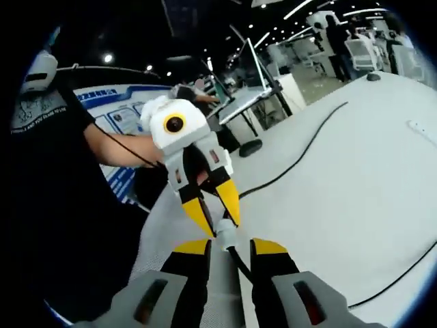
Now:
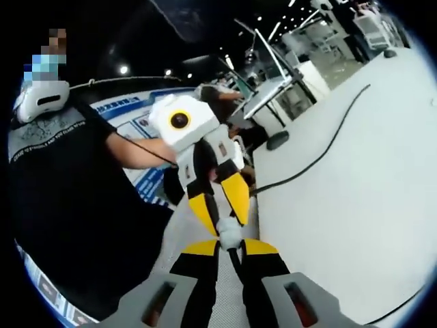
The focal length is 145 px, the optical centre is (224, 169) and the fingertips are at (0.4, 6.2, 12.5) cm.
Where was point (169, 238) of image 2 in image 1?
[147, 239]
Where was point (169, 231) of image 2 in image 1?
[146, 232]
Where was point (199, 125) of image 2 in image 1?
[192, 130]
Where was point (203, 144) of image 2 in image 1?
[193, 149]
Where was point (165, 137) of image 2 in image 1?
[157, 139]
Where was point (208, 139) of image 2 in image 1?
[198, 144]
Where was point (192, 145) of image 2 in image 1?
[182, 149]
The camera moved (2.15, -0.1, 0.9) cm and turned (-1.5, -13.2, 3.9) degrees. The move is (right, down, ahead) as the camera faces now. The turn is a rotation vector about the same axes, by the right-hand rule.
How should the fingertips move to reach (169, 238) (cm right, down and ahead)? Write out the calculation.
Match in image 1: (147, 239)
Lens distortion: too large to triangulate
Depth ≈ 25.3 cm
Right of the camera ≈ -11.1 cm
Down from the camera ≈ 13.9 cm
From the fingertips = (right, down, depth) - fingertips = (-11.1, 13.9, 25.3) - (0.4, 6.2, 12.5) = (-11.5, 7.7, 12.8) cm
If I closed now, would that point be between the fingertips? no
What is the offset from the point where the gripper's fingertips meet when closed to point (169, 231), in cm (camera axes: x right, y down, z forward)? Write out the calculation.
Match in image 1: (146, 232)
Lens distortion: too large to triangulate
Depth ≈ 26.3 cm
Right of the camera ≈ -11.3 cm
Down from the camera ≈ 12.8 cm
From the fingertips = (right, down, depth) - fingertips = (-11.3, 12.8, 26.3) - (0.4, 6.2, 12.5) = (-11.7, 6.6, 13.8) cm
If I closed now, would that point be between the fingertips? no
